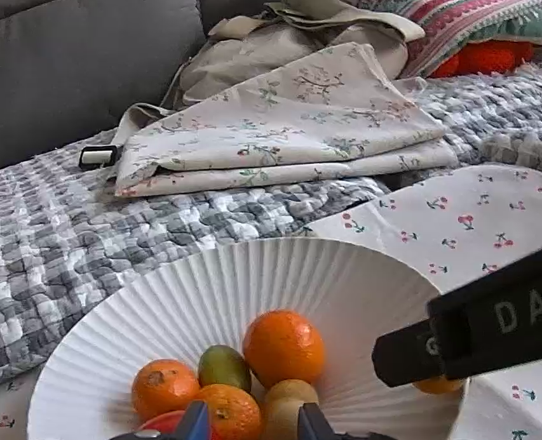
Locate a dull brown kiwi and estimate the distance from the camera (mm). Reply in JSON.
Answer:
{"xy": [281, 428], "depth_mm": 186}

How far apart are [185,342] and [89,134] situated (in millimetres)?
573

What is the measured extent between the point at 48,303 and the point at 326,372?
19.6cm

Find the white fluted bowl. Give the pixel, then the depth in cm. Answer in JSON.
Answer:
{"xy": [157, 320], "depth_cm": 27.5}

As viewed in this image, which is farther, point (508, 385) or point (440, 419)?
point (508, 385)

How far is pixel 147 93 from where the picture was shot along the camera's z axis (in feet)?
2.467

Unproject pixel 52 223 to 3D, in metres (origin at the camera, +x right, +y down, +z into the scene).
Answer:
(-0.182, -0.002, 0.369)

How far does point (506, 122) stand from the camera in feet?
1.610

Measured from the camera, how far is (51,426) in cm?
19.2

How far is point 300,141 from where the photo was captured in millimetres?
449

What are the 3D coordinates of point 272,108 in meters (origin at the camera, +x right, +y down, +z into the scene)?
(0.003, -0.127, 0.525)

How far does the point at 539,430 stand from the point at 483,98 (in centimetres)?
43.3

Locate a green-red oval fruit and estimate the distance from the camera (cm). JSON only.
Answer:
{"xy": [223, 367], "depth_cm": 22.5}

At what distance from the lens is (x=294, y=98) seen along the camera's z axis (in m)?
0.528

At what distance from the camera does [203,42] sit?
806 millimetres

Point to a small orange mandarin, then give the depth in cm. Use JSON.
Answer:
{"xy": [230, 415], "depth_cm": 18.8}

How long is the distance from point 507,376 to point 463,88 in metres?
0.432

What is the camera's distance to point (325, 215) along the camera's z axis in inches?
14.14

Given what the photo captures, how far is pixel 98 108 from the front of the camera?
73.1 centimetres

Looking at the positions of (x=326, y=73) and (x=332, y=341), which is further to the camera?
(x=326, y=73)

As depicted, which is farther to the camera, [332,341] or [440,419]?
[332,341]
